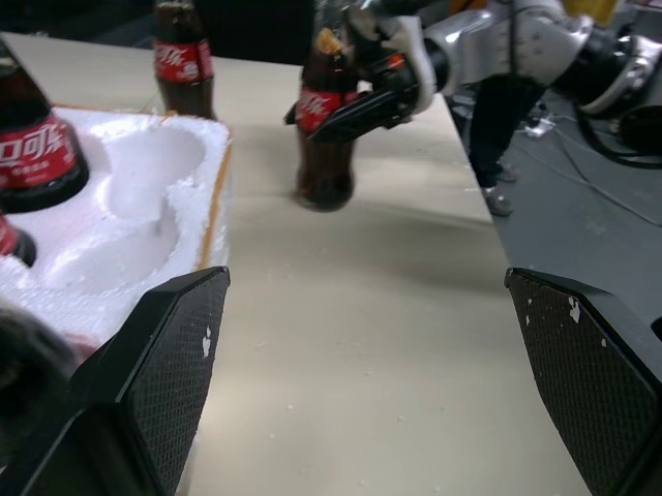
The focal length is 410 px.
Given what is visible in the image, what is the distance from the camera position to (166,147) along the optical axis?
0.27m

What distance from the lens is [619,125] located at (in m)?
0.33

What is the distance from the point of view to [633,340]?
65 millimetres

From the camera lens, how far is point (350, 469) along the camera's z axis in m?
0.22

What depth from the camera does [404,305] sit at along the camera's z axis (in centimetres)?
30.8

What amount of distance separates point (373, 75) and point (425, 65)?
0.04 m

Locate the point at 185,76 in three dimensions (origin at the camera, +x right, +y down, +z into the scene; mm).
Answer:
(-138, -165, 386)

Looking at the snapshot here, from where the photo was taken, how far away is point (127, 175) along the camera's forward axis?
0.897 ft

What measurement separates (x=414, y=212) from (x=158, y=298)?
0.34 metres

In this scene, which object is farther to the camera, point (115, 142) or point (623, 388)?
point (115, 142)

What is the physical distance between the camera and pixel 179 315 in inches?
2.86

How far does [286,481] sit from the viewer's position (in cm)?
21.4

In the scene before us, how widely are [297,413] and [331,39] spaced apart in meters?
0.26

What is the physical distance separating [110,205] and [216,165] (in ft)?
0.25

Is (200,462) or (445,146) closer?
(200,462)

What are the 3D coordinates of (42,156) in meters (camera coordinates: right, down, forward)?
(-0.169, -0.055, 0.238)

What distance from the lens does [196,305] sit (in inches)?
3.17

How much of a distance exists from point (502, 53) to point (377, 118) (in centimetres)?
11.4

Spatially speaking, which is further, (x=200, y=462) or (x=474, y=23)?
(x=474, y=23)

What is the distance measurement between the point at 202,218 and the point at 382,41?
189mm

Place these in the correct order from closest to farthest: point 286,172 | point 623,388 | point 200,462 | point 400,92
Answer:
1. point 623,388
2. point 200,462
3. point 400,92
4. point 286,172

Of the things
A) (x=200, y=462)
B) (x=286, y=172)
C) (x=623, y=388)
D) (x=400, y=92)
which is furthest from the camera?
(x=286, y=172)

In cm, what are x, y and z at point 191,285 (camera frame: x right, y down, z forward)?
(-2.8, 0.7, 8.1)
